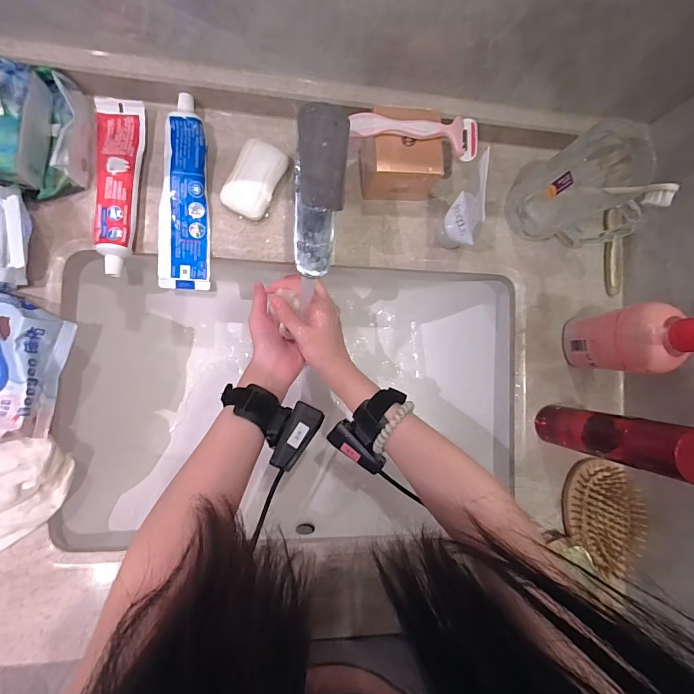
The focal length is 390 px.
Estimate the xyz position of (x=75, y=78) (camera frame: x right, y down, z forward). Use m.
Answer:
(-0.271, -0.269, 0.392)

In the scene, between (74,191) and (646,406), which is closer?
(74,191)

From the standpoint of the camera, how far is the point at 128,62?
37.5 cm

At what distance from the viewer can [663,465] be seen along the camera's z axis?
1.095 feet

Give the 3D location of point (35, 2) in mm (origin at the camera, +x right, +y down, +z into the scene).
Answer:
(-259, -287, 326)

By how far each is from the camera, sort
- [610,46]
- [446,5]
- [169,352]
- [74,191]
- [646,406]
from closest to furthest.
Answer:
[446,5] < [610,46] < [74,191] < [646,406] < [169,352]

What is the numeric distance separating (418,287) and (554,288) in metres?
0.189

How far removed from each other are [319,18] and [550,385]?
0.448 meters

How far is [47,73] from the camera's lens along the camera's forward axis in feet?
1.221

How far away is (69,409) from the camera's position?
0.439 m

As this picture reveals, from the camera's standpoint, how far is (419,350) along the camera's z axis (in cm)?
61.6

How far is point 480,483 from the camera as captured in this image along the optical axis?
34.0 cm

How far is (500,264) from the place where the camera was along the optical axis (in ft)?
1.582

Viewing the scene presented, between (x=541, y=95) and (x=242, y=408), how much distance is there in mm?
460

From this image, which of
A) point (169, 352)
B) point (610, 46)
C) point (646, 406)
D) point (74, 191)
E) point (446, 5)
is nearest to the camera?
point (446, 5)

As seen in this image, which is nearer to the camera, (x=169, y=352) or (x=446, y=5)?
(x=446, y=5)

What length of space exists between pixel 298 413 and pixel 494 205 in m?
0.341

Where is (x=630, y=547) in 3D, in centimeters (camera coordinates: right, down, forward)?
(33.2, 23.4, 45.8)

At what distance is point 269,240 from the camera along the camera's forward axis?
17.26 inches

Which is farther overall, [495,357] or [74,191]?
[495,357]

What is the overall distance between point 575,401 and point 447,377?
6.70 inches

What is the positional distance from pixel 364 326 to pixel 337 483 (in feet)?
0.785

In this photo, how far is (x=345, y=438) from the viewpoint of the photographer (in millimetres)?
442
